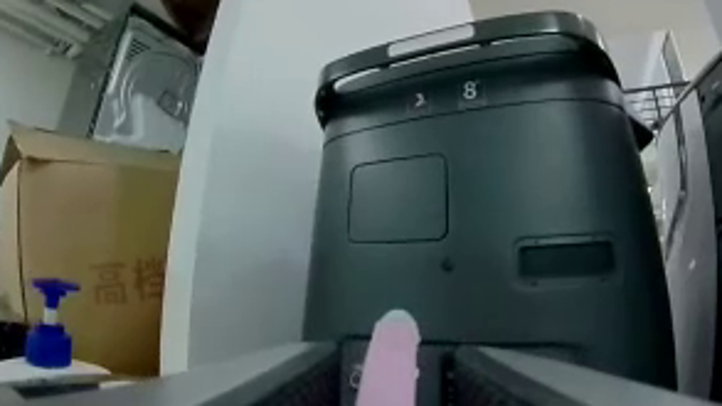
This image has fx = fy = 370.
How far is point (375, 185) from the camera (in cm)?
55.2
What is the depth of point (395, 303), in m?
0.48
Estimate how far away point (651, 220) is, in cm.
43.4
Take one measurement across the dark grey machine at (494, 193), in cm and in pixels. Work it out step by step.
Physical span: about 49.1 cm
Endpoints: (318, 183), (648, 202)
Apparent span = sqrt((648 - 318)^2 + (202 - 183)^2) = 331 px
